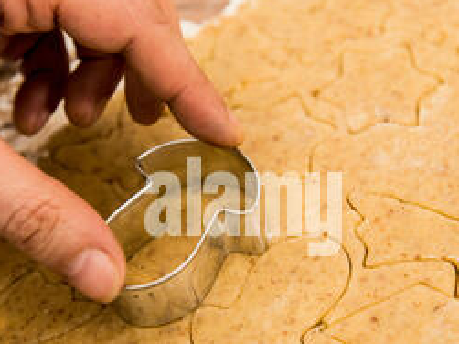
Depth of the metal cookie cutter near column 207, row 246 from the viewer?
Options: 59.4 centimeters | 42.3 centimeters | 30.2 centimeters | 21.5 centimeters
Answer: 30.2 centimeters
